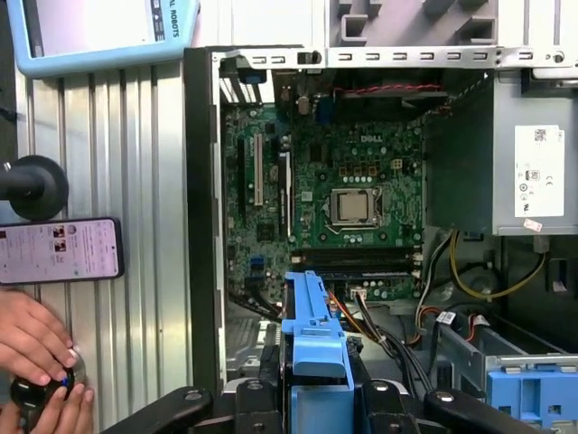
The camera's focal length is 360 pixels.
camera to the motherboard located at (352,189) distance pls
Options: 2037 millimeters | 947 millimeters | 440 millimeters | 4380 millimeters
440 millimeters
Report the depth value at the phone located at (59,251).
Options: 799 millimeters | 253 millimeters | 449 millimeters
449 millimeters
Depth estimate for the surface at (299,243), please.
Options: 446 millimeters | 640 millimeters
446 millimeters
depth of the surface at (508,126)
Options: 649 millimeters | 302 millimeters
302 millimeters
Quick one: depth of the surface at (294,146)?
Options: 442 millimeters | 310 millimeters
442 millimeters
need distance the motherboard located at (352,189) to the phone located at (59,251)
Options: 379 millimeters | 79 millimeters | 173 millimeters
379 millimeters
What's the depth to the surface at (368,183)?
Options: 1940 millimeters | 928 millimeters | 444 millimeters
444 millimeters
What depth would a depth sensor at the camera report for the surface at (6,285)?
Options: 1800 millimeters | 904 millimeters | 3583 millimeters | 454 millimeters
454 millimeters
